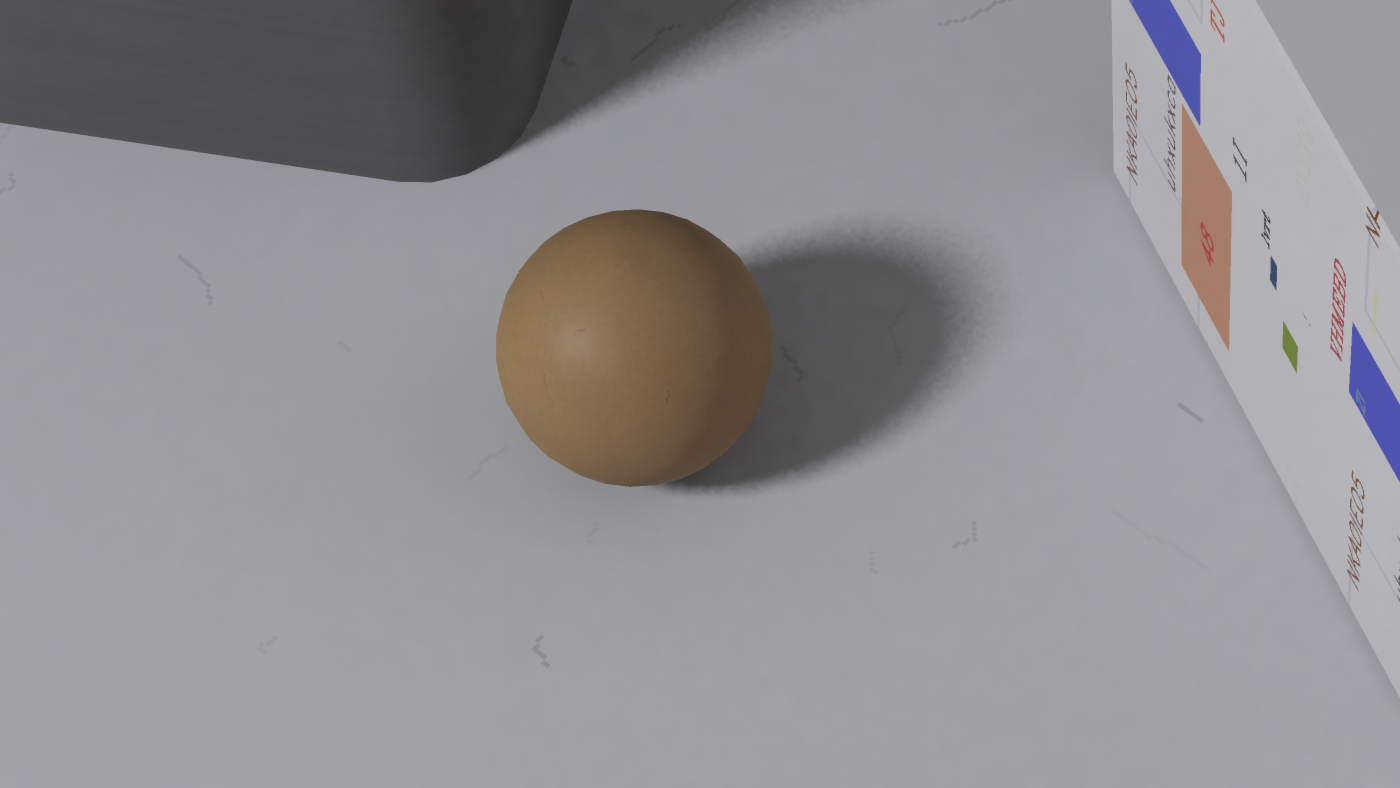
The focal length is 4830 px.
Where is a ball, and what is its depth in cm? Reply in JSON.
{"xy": [634, 347], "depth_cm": 72.6}
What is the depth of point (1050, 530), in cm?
74.8
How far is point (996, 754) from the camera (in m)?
0.725
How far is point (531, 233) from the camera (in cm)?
79.0
